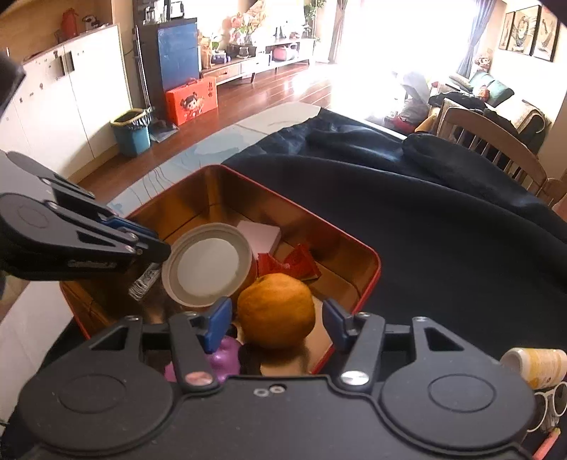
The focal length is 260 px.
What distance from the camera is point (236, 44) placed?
2359 millimetres

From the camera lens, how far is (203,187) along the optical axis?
9.91 inches

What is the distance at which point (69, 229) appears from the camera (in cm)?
9.6

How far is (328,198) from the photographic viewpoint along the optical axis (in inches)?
11.89

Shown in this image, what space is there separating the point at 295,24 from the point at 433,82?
218.9 centimetres

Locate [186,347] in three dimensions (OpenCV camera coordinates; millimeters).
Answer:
(-27, 31, 71)

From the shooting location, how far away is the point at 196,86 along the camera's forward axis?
184.5 cm

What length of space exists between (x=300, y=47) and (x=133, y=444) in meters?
4.23

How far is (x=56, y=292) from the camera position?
0.20 m

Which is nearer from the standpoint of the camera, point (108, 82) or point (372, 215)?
point (372, 215)

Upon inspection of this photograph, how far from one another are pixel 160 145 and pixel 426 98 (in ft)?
7.28

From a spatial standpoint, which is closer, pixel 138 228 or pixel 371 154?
pixel 138 228

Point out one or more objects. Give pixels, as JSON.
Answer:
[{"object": "white cap", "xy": [535, 366]}]

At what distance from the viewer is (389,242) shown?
0.27 metres

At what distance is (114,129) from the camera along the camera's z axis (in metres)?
1.49

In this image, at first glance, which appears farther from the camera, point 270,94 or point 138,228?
point 270,94

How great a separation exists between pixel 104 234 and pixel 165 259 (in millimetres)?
73

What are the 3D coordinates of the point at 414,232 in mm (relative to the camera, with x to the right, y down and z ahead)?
(157, -12, 278)
